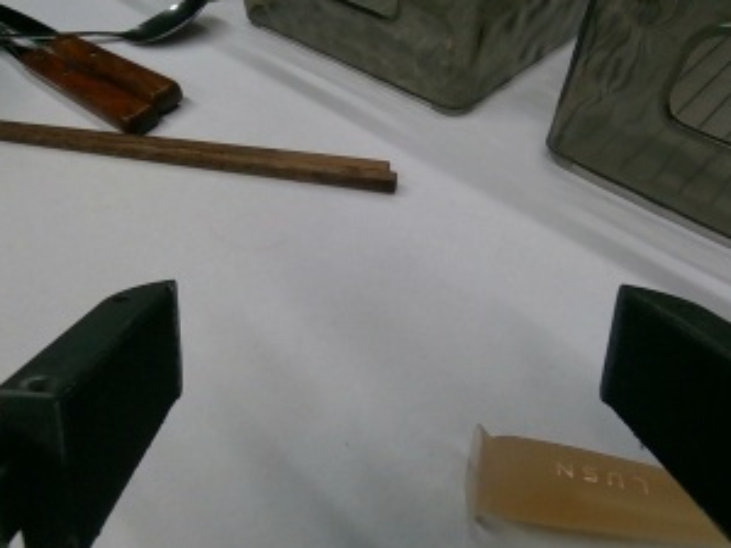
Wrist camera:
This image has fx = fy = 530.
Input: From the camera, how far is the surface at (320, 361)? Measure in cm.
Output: about 15.2 cm
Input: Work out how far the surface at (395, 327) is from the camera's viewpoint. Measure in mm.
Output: about 159 mm
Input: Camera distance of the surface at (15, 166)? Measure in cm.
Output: about 21.2 cm
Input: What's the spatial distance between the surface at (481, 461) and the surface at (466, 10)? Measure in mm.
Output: about 160 mm
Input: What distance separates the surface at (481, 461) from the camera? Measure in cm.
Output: about 12.3 cm
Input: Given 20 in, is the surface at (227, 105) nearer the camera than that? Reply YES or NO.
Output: YES
